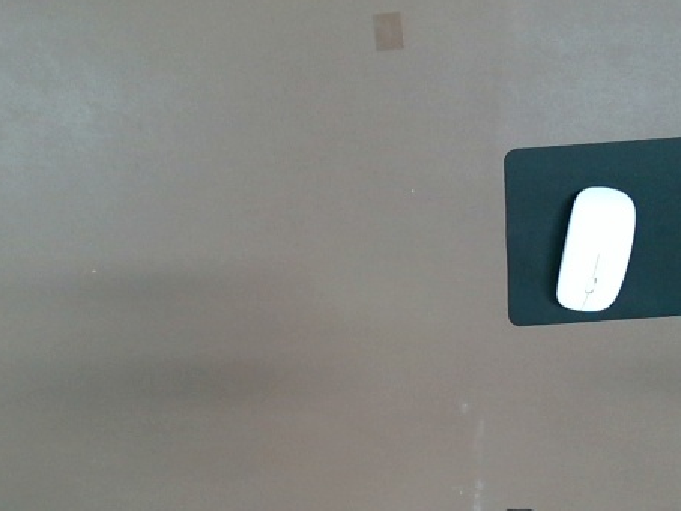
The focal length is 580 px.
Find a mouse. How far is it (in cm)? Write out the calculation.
Location: (596, 248)
Endpoints: (584, 312), (610, 188)
Size in pixels = √((610 - 584)² + (312 - 188)²) = 127 px
True size ≈ 11.3 cm
Distance = focal length × true size / size in pixels = 580 × 11.3 / 127 = 51.6 cm
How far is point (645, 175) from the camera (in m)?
0.52
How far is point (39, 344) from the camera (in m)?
0.57
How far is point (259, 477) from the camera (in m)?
0.59
